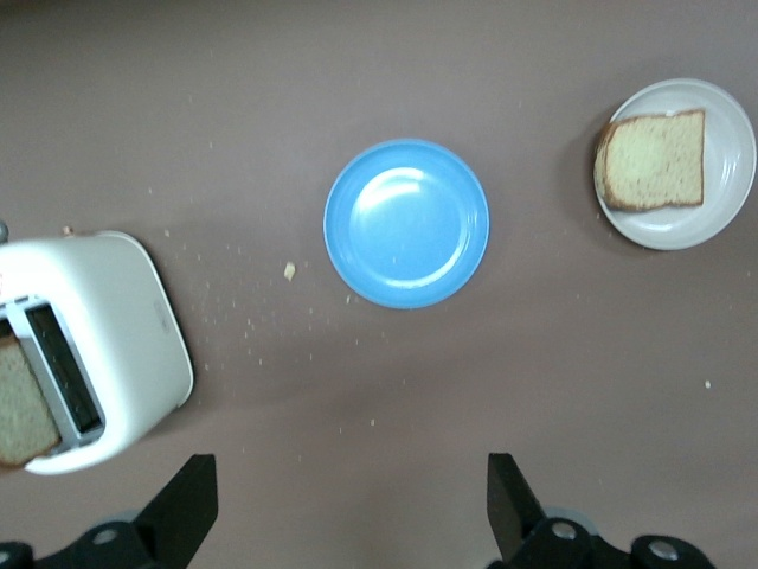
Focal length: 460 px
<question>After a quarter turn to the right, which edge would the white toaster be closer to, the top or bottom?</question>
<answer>top</answer>
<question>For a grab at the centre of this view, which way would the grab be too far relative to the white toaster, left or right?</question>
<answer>right</answer>
